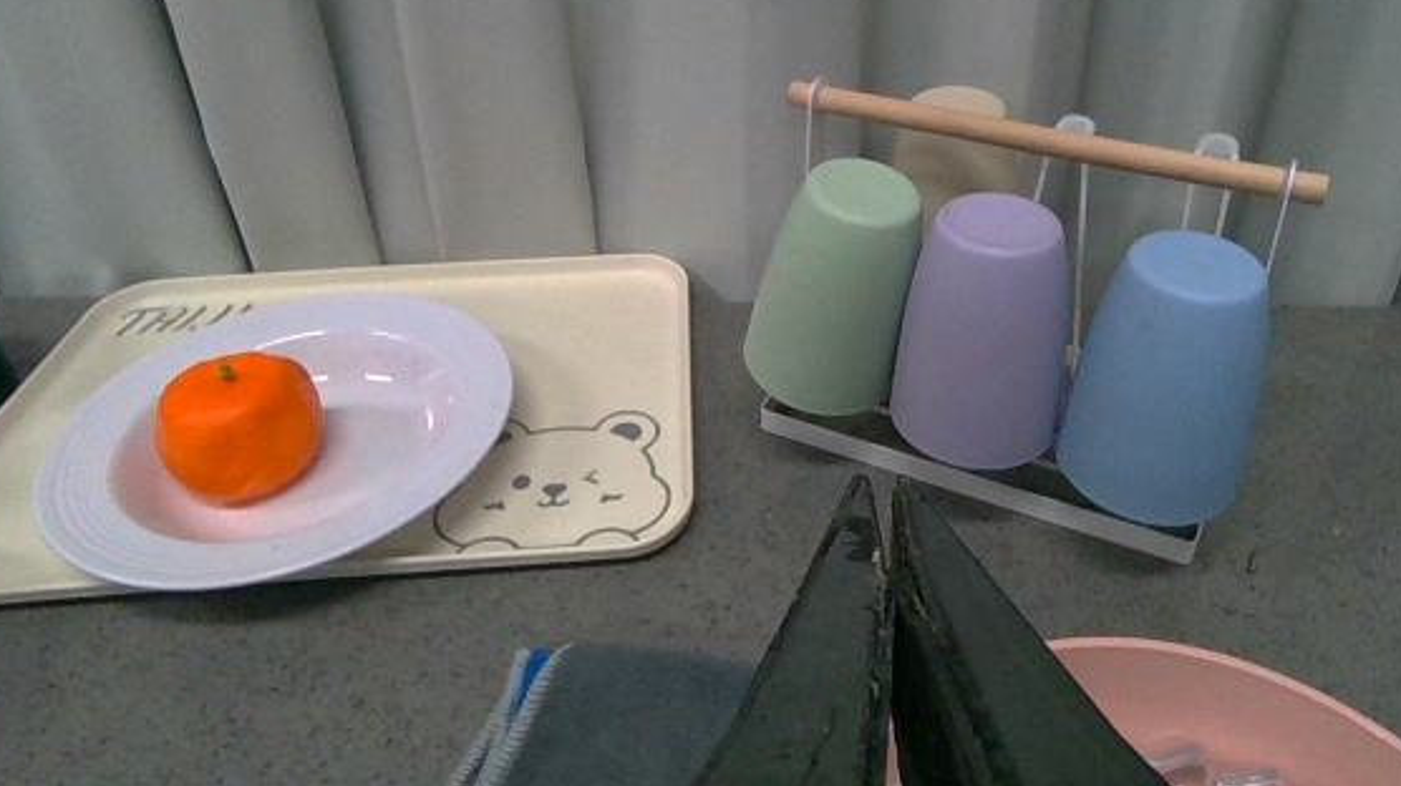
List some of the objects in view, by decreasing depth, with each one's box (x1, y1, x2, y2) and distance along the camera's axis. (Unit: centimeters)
white plate: [35, 295, 514, 592], 57.0 cm
beige cup: [892, 86, 1018, 229], 52.0 cm
cup drying rack: [761, 81, 1330, 564], 49.4 cm
orange fruit: [154, 353, 325, 504], 47.2 cm
green cup: [743, 159, 922, 416], 45.7 cm
purple cup: [889, 191, 1071, 471], 42.5 cm
blue cup: [1056, 229, 1270, 527], 39.6 cm

